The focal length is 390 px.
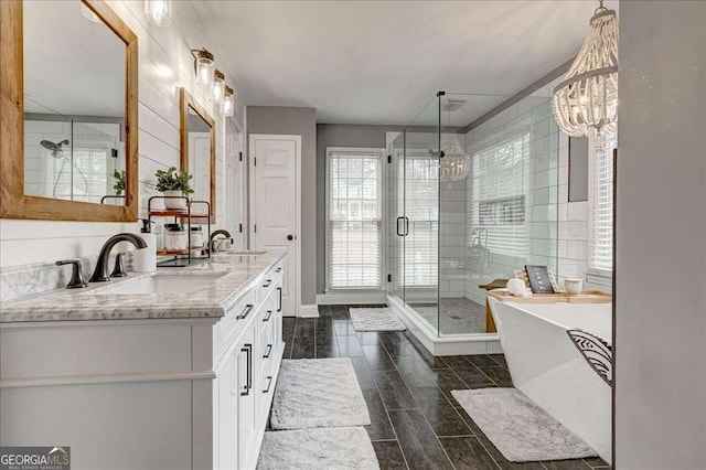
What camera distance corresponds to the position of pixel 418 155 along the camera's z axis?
4270 millimetres

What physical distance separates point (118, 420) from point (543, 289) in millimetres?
2965

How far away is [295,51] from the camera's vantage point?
321 centimetres

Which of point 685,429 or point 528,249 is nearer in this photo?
point 685,429

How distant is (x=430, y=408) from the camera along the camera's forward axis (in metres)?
2.30

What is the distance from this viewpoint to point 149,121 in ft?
6.33

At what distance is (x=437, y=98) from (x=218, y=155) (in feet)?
6.68

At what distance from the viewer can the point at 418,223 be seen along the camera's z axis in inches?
167

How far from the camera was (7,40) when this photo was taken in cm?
106

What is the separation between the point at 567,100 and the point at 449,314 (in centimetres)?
205

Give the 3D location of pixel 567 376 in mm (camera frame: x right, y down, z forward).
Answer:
(1130, 746, 2057)

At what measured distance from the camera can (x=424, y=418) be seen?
218cm

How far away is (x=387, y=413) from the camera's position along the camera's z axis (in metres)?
2.24

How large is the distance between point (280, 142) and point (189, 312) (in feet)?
13.1

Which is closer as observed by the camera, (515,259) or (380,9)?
(380,9)

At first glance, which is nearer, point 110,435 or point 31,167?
point 110,435

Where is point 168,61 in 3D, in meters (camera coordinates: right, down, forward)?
(-1.03, -0.97, 2.19)

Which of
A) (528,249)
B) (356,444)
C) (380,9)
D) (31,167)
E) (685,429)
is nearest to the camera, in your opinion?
(685,429)

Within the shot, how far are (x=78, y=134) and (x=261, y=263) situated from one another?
3.16 feet

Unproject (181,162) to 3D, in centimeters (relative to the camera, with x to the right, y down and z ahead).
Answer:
(-105, -44, 240)

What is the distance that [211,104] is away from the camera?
3.07 meters

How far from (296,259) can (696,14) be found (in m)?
4.41

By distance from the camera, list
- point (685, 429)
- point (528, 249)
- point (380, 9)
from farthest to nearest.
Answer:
1. point (528, 249)
2. point (380, 9)
3. point (685, 429)
